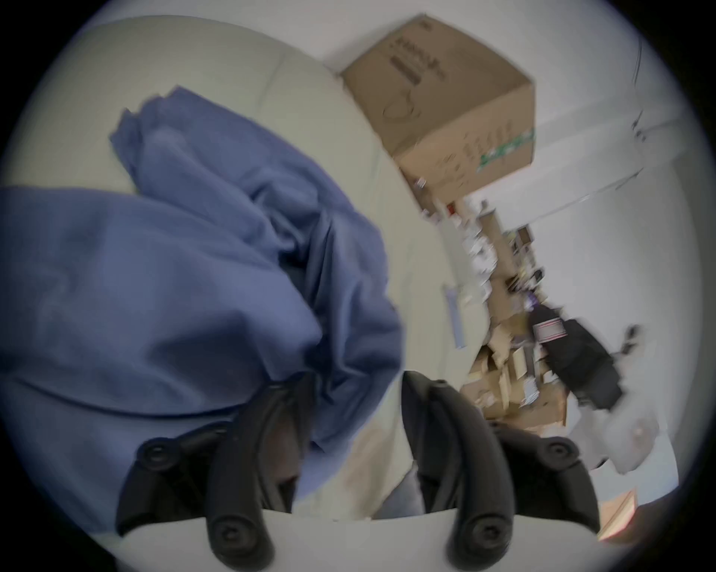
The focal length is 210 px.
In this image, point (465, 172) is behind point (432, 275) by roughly 0.19 meters.
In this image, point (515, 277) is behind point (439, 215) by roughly 0.60 meters.
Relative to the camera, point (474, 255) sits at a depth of 0.63 meters.
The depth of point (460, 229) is 0.63 meters.
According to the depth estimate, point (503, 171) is 0.67 meters from the camera.
